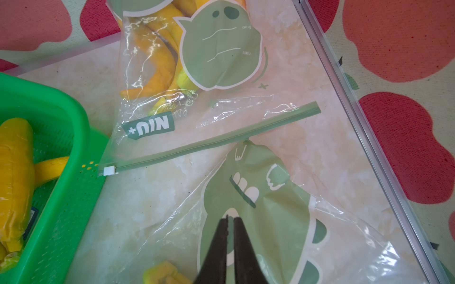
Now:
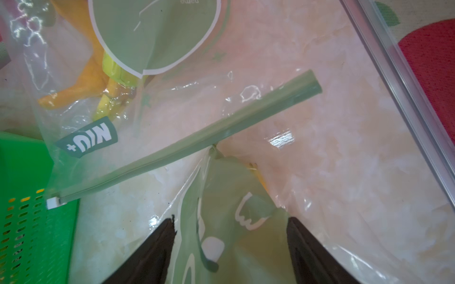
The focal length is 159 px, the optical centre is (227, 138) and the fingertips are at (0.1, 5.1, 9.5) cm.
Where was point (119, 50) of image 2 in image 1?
[193, 70]
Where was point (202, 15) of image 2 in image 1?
[250, 62]
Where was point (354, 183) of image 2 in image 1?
[332, 187]
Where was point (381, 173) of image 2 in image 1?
[349, 182]
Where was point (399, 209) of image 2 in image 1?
[361, 209]
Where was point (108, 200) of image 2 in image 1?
[132, 185]
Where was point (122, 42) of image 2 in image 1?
[197, 66]
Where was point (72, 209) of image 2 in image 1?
[98, 189]
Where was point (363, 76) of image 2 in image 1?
[338, 116]
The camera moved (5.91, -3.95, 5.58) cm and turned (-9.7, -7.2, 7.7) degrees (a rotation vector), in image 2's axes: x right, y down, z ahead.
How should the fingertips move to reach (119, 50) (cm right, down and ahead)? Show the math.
Same point in image 1: (193, 70)
Lens distortion: small
Without the rotation = (193, 70) rotated by (9.7, 7.2, -7.7) degrees = (200, 42)
Parallax in x = 200 - 119 = 81 px
Pixels from centre = 200 - 227 = -27 px
Depth = (focal length × move right - pixels from centre × move ahead) / parallax = (159 × 5.91 - (-27) × 5.58) / 81 = (939.69 - (-150.66)) / 81 = 1090.35 / 81 = 13.5 cm
Right of the camera ≈ -9.2 cm
Down from the camera ≈ -7.0 cm
Offset = (right, down, depth) - fingertips = (-9.2, -7.0, 13.5) - (0.1, 5.1, 9.5) = (-9.3, -12.1, 4.0) cm
Between the fingers? no
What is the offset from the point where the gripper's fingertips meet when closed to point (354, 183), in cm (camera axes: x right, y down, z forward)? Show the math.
Same point in image 1: (332, 187)
Lens distortion: small
Without the rotation = (332, 187) rotated by (9.7, 7.2, -7.7) degrees = (364, 146)
Parallax in y = 146 - 183 = -37 px
Pixels from centre = 146 - 138 = 8 px
Depth = (focal length × move down - pixels from centre × move ahead) / parallax = (159 × (-3.95) - 8 × 5.58) / (-37) = (-628.05 - 44.64) / (-37) = -672.69 / (-37) = 18.2 cm
Right of the camera ≈ 14.5 cm
Down from the camera ≈ 4.8 cm
Offset = (right, down, depth) - fingertips = (14.5, 4.8, 18.2) - (0.1, 5.1, 9.5) = (14.4, -0.3, 8.7) cm
Between the fingers? no
